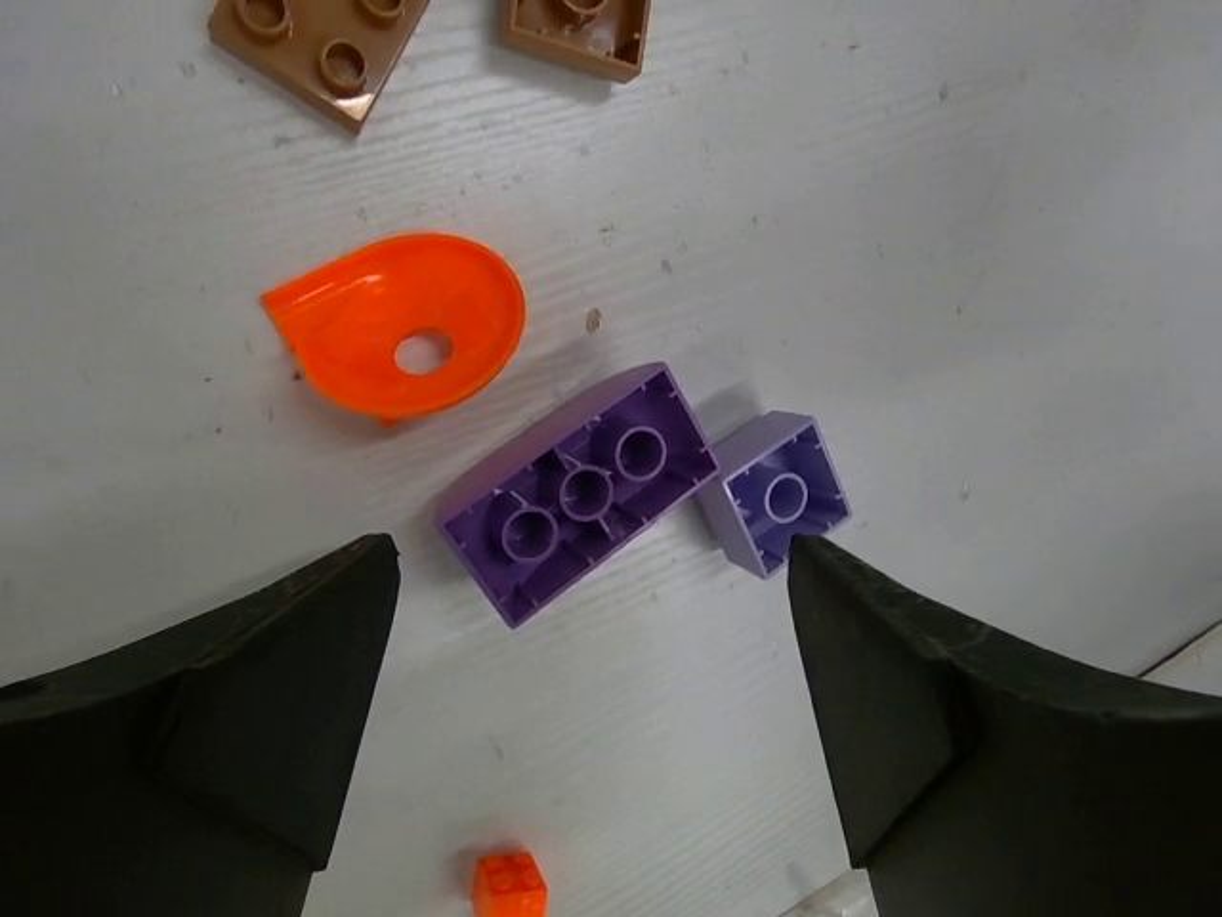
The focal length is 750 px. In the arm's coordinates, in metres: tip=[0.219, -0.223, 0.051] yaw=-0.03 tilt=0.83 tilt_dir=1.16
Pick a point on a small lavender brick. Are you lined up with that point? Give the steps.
Small lavender brick: at (781, 493)
Spot straight below the gripper: (553, 528)
Offset right in the picture ~ 0.064 m
Offset up in the picture ~ 0.003 m
Picture right, in the arm's axes = (cos(yaw), sin(yaw)) = (cos(-0.03), sin(-0.03)) = (1.000, -0.030)
Picture up, in the arm's axes = (-sin(yaw), cos(yaw)) = (0.030, 1.000)
Move = offset right * picture right + offset up * picture up = 0.064 * (1.000, -0.030) + 0.003 * (0.030, 1.000) = (0.064, 0.001) m
Goal = tip + move = (0.219, -0.223) + (0.064, 0.001) = (0.283, -0.222) m
Distance to move = sqrt(0.064**2 + 0.001**2) = 0.064 m
Lined up (within 0.02 m)? 0.064 >= 0.02, so no
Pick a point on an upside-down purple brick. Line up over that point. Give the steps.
Upside-down purple brick: at (583, 493)
Spot straight below the gripper: (553, 528)
Offset right in the picture ~ 0.009 m
Offset up in the picture ~ 0.007 m
Picture right, in the arm's axes = (cos(yaw), sin(yaw)) = (cos(-0.03), sin(-0.03)) = (1.000, -0.030)
Picture up, in the arm's axes = (-sin(yaw), cos(yaw)) = (0.030, 1.000)
Move = offset right * picture right + offset up * picture up = 0.009 * (1.000, -0.030) + 0.007 * (0.030, 1.000) = (0.009, 0.007) m
Goal = tip + move = (0.219, -0.223) + (0.009, 0.007) = (0.228, -0.216) m
Distance to move = sqrt(0.009**2 + 0.007**2) = 0.011 m
Lined up to begin with (within 0.02 m)? 0.011 < 0.02, so yes
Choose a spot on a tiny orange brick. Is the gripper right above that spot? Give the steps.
Tiny orange brick: at (510, 885)
Spot straight below the gripper: (553, 528)
Offset right in the picture ~ -0.009 m
Offset up in the picture ~ -0.096 m
Picture right, in the arm's axes = (cos(yaw), sin(yaw)) = (cos(-0.03), sin(-0.03)) = (1.000, -0.030)
Picture up, in the arm's axes = (-sin(yaw), cos(yaw)) = (0.030, 1.000)
Move = offset right * picture right + offset up * picture up = -0.009 * (1.000, -0.030) + (-0.096) * (0.030, 1.000) = (-0.012, -0.096) m
Goal = tip + move = (0.219, -0.223) + (-0.012, -0.096) = (0.207, -0.319) m
Distance to move = sqrt((-0.012)**2 + (-0.096)**2) = 0.097 m
Lined up (within 0.02 m)? 0.097 >= 0.02, so no
